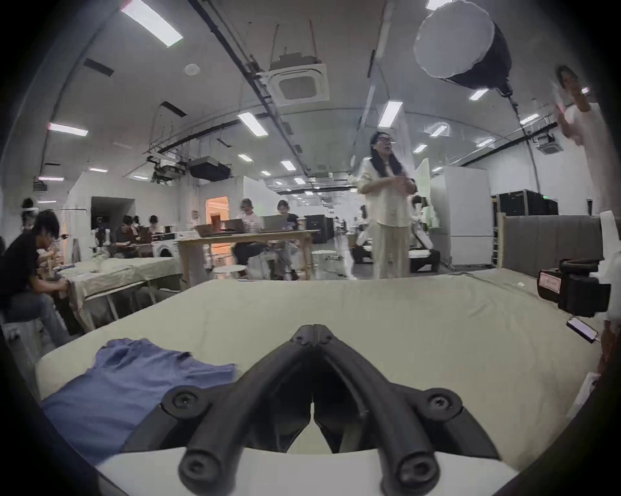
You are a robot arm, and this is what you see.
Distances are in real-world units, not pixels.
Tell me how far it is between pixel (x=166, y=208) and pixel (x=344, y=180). 7.56m
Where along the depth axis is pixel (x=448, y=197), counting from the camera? 2.43m
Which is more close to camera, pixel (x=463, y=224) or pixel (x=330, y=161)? pixel (x=463, y=224)
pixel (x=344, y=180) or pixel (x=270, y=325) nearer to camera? pixel (x=270, y=325)
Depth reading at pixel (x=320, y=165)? 8.01m
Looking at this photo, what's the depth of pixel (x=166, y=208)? 5.45m
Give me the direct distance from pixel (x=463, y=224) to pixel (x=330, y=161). 6.68m
